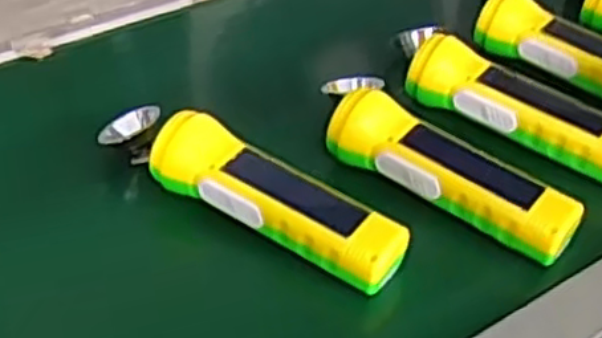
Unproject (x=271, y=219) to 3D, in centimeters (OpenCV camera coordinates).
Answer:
(-1.8, 3.0, 53.6)

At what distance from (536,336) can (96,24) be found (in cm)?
43.3

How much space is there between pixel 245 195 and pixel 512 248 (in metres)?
0.168

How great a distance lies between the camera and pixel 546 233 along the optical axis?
535 millimetres

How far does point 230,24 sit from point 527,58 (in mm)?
440

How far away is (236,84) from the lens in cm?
106.2

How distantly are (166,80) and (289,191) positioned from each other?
0.550 meters

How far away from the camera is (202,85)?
105.9 cm

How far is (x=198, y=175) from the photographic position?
555mm

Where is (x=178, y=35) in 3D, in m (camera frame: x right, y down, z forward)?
(-0.143, -0.157, 1.052)

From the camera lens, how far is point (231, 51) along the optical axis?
1057mm

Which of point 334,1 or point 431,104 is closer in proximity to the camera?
point 431,104

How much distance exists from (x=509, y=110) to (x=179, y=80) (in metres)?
0.522

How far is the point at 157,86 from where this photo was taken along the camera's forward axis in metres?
1.059

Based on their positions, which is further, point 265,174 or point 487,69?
point 487,69

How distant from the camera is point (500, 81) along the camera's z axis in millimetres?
656

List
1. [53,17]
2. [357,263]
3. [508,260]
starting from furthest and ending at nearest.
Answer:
[53,17] > [508,260] > [357,263]

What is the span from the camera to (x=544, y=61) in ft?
2.281

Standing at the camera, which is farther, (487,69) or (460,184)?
(487,69)

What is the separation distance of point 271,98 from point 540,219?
575mm

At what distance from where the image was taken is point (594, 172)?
606 mm

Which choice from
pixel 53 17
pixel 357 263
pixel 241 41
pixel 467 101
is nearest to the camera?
pixel 357 263

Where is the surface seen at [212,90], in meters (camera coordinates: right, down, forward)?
(-0.104, -0.092, 1.061)
